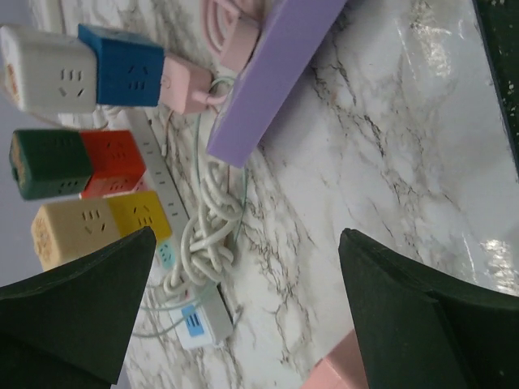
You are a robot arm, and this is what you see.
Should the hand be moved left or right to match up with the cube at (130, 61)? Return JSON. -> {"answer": "left"}
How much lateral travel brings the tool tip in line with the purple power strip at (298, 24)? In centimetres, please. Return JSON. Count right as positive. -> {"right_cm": 2.8}
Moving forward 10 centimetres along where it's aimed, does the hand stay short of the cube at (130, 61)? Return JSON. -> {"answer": true}
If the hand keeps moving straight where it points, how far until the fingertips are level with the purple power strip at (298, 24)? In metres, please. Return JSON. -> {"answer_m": 0.114}
